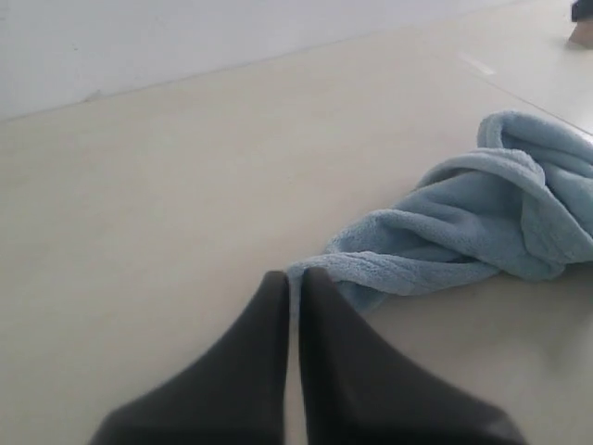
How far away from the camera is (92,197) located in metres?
0.428

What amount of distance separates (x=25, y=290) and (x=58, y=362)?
0.069 m

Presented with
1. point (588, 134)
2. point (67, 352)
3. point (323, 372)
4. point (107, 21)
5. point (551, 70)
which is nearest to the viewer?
point (323, 372)

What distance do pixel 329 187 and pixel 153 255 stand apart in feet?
0.644

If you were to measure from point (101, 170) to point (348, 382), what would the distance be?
1.463ft

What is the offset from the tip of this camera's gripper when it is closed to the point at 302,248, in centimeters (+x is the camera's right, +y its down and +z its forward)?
(0.5, 1.1, 29.9)

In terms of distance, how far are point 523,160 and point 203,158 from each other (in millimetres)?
314

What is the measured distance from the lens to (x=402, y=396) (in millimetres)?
61

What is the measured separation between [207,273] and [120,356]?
0.091 m

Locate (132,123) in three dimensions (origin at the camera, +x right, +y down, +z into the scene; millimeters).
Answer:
(-186, -90, 526)

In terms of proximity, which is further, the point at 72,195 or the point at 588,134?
the point at 588,134

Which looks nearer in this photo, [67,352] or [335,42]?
[67,352]

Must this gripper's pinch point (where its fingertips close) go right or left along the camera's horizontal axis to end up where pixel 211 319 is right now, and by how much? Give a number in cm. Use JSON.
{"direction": "left", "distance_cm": 6.5}

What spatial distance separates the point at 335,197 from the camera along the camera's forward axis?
478 millimetres

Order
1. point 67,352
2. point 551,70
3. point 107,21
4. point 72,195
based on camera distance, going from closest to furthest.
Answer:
point 67,352, point 72,195, point 107,21, point 551,70

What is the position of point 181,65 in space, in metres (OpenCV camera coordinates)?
(-0.149, -0.179, 0.602)

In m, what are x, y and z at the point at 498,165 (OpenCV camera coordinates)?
(0.171, -0.031, 0.388)

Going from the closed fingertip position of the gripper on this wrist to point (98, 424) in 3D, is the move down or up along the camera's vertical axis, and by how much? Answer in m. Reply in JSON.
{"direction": "down", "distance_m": 0.105}

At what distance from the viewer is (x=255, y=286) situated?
0.379m

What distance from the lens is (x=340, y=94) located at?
0.647 metres

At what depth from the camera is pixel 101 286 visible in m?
0.357

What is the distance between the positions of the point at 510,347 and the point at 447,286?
0.211 ft

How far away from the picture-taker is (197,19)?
57.5cm

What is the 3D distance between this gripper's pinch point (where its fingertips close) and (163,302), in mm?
261

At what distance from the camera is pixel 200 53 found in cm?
61.0

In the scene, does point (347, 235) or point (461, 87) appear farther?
point (461, 87)

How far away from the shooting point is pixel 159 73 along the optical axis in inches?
23.14
